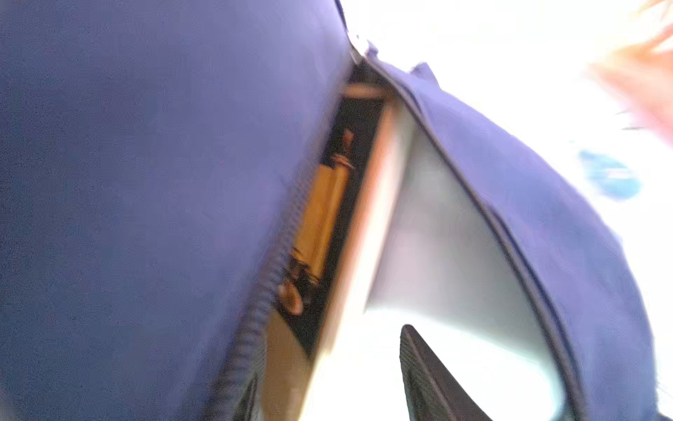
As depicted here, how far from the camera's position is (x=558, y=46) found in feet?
0.44

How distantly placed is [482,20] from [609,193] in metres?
0.13

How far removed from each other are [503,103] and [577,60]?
36 millimetres

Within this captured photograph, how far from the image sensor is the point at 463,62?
165mm

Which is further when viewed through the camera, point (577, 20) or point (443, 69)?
point (443, 69)

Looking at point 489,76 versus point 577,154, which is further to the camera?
point 489,76

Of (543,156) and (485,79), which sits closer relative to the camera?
(543,156)

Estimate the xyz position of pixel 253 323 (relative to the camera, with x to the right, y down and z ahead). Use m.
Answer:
(-0.025, 0.035, 0.074)

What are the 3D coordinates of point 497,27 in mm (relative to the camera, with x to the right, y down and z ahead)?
(109, -109, 155)

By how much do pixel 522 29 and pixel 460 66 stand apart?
36mm

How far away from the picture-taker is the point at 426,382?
2.66 inches

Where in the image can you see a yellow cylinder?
(320,218)

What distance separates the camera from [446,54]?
0.17 m

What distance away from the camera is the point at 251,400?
0.259 ft

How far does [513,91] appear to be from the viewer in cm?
14.6

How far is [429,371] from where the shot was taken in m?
0.07

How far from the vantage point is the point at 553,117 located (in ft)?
0.43
